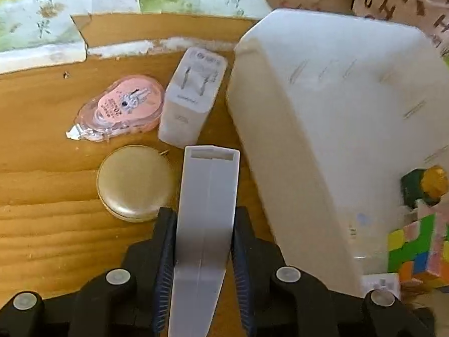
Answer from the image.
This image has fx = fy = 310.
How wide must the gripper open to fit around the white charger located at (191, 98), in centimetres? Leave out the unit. 3.2
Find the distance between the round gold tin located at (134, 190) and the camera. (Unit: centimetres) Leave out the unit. 20.1
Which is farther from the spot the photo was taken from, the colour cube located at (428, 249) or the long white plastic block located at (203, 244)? colour cube
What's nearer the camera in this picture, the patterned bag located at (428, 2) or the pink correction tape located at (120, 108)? pink correction tape
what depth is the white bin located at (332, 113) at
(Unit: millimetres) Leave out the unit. 293
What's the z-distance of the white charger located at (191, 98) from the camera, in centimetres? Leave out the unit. 19.8
